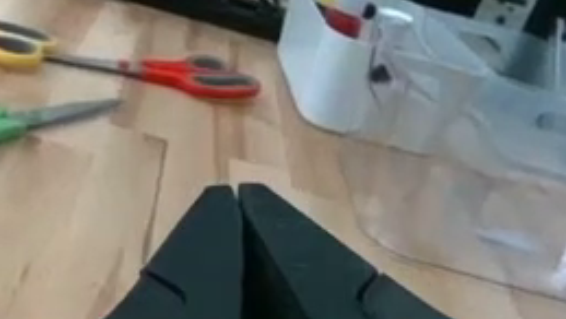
farther object (the surface at <112, 125> | the surface at <44, 315>)	surface at <112, 125>
farther object (the surface at <300, 22> | the surface at <186, 140>)	surface at <300, 22>
farther object (the surface at <71, 221> | the surface at <444, 42>)	surface at <444, 42>
the surface at <551, 62> distance to camera (centimeters)	73
est. distance the surface at <112, 125> to the surface at <71, 221> (centimeters)	12
the surface at <300, 22>–the surface at <186, 140> distance (centimeters)	20
